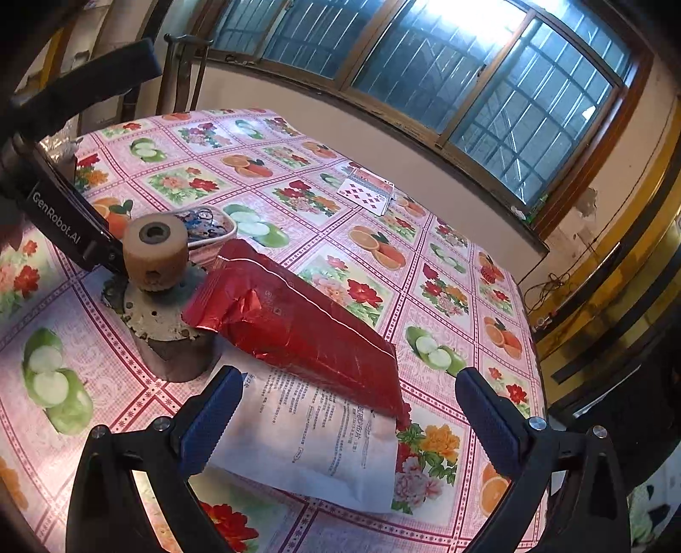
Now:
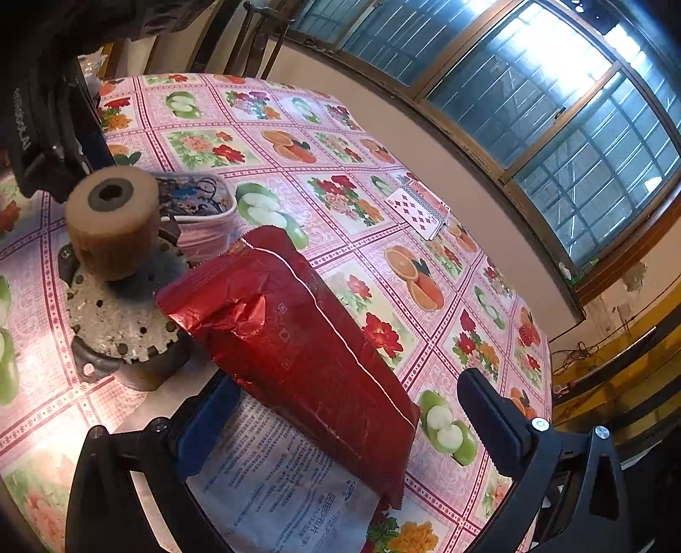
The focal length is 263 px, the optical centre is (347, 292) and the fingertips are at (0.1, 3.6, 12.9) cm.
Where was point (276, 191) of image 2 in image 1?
[252, 206]
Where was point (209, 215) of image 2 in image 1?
[220, 235]
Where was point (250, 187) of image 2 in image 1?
[232, 208]
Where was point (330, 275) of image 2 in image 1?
[313, 258]
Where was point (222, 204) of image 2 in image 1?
[224, 226]
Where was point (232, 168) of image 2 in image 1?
[212, 196]
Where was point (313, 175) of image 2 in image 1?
[275, 186]
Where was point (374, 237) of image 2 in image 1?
[337, 223]
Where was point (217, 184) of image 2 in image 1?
[212, 211]
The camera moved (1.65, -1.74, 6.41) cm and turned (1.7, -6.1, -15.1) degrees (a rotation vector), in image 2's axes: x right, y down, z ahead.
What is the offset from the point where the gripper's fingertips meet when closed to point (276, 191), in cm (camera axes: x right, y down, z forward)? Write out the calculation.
Match in image 1: (252, 206)
Lens distortion: small
Corrected for the turn = (252, 206) rotated by (-1.7, 6.1, 15.1) degrees = (306, 199)
Parallax in x = 306 - 276 = 30 px
Pixels from centre = 306 - 347 = -41 px
Depth = (focal length · move right - pixels from centre · move ahead) / parallax = (263 · 1.65 - (-41) · 6.41) / 30 = (433.95 - (-262.81)) / 30 = 696.76 / 30 = 23.2 cm
Right of the camera ≈ -6.8 cm
Down from the camera ≈ -9.7 cm
From the fingertips = (right, down, depth) - fingertips = (-6.8, -9.7, 23.2) - (0.1, 3.6, 12.9) = (-6.9, -13.3, 10.3) cm
Would closing now pinch that exact spot? no
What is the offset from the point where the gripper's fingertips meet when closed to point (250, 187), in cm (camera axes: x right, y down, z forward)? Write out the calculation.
Match in image 1: (232, 208)
Lens distortion: large, but it has little effect on this depth
Corrected for the turn = (232, 208) rotated by (-1.7, 6.1, 15.1) degrees = (288, 197)
Parallax in x = 288 - 250 = 38 px
Pixels from centre = 288 - 347 = -59 px
Depth = (focal length · move right - pixels from centre · move ahead) / parallax = (263 · 1.65 - (-59) · 6.41) / 38 = (433.95 - (-378.19)) / 38 = 812.14 / 38 = 21.4 cm
Right of the camera ≈ -8.8 cm
Down from the camera ≈ -9.6 cm
From the fingertips = (right, down, depth) - fingertips = (-8.8, -9.6, 21.4) - (0.1, 3.6, 12.9) = (-8.9, -13.2, 8.5) cm
Would closing now pinch that exact spot? no
